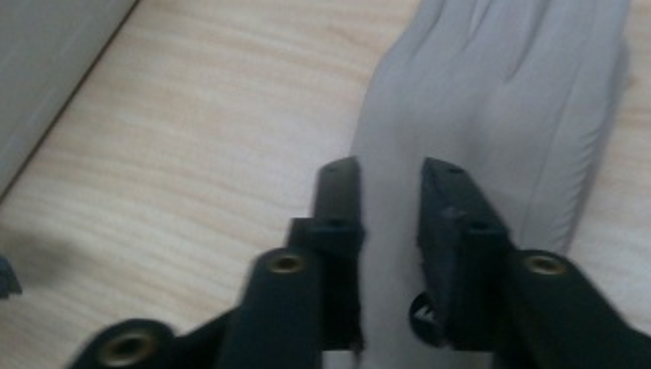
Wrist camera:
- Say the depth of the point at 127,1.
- around 10.2 inches
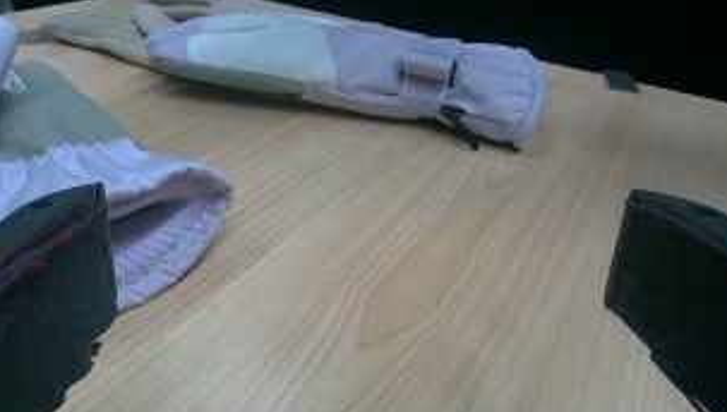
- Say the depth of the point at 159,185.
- around 7.0 inches
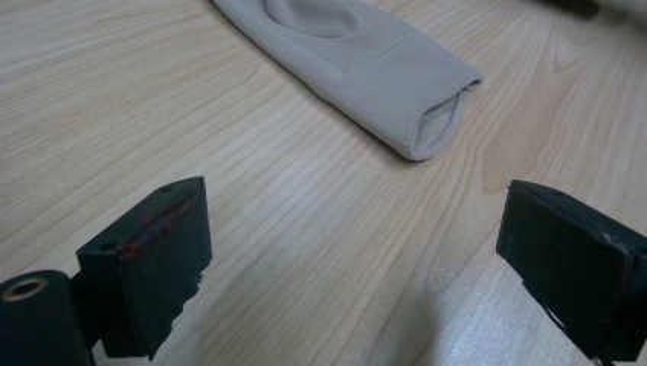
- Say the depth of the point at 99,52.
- around 6.9 inches
